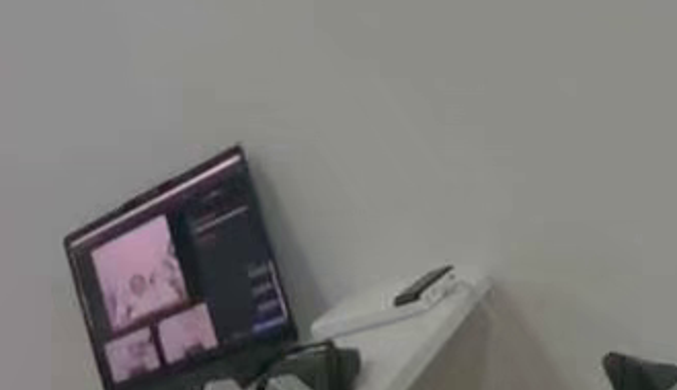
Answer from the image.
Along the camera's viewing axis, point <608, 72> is 63 cm out.
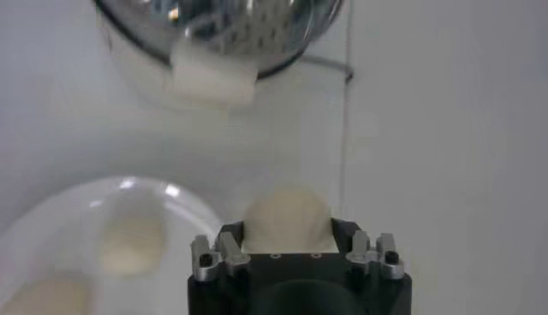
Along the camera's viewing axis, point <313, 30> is 31 cm out.
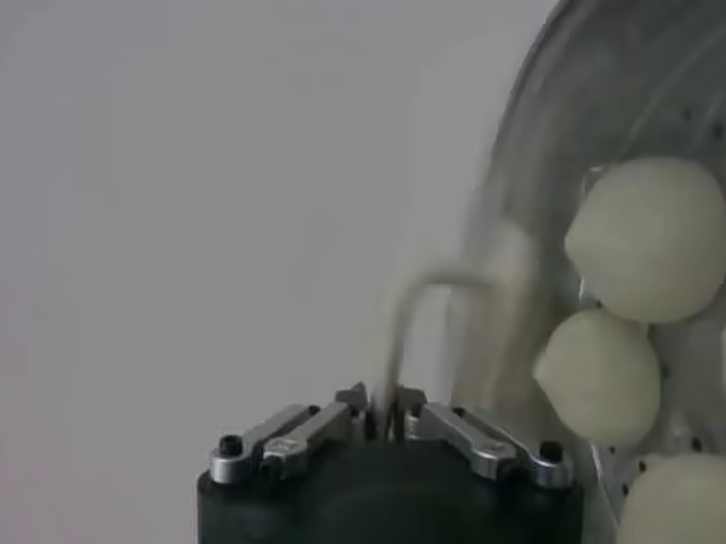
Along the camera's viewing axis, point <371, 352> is 50 cm out.
